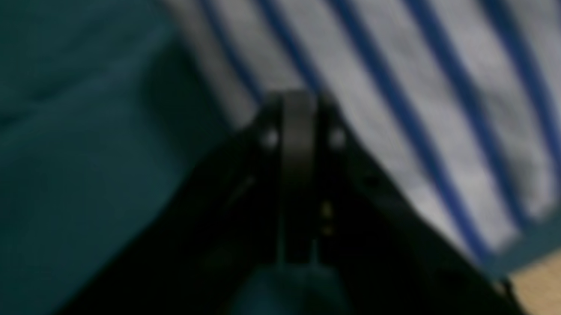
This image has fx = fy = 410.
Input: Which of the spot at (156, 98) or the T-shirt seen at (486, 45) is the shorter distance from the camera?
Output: T-shirt seen at (486, 45)
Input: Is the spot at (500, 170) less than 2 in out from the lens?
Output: No.
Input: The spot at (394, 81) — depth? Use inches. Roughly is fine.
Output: 6
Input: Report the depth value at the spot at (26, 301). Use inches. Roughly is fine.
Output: 8
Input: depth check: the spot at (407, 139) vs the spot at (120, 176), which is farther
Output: spot at (120, 176)
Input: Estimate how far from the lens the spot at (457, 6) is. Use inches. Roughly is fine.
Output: 5
